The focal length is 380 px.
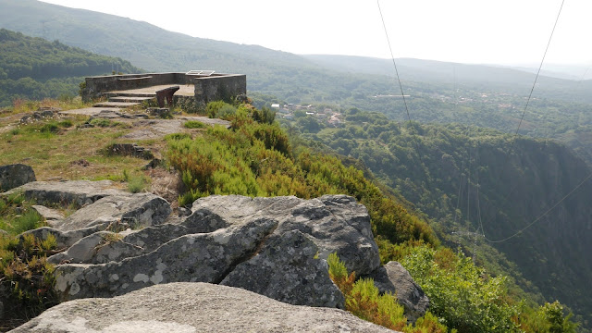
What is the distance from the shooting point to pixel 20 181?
22.2 feet

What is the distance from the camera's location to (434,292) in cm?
589

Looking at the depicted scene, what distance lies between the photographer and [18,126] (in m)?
11.4

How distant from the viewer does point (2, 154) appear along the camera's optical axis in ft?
29.4

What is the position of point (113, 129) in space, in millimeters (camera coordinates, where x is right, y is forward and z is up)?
(-5471, 11344, 1094)

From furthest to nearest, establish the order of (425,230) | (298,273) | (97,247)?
(425,230) > (97,247) > (298,273)

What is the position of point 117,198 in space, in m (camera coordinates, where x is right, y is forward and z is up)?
(-2.73, 5.81, -0.49)

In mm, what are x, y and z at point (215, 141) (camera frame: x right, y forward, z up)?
(-2187, 10234, 687)

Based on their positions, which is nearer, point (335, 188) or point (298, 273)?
point (298, 273)

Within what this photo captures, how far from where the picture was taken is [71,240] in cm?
446

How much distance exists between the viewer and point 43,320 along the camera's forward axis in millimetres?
2340

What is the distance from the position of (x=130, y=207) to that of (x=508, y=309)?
6254 mm

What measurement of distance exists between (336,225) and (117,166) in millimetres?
5619

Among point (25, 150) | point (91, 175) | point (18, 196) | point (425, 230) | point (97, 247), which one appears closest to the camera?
point (97, 247)

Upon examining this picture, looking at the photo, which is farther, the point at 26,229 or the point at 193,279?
the point at 26,229

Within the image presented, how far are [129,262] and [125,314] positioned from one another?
137cm

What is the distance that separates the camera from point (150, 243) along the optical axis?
4.25 metres

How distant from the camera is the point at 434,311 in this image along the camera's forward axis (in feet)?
18.5

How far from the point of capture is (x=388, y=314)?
12.4ft

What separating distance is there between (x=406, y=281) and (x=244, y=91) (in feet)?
56.1

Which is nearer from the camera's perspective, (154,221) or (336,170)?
(154,221)

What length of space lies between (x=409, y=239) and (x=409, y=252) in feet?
6.88

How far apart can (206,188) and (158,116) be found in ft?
26.3
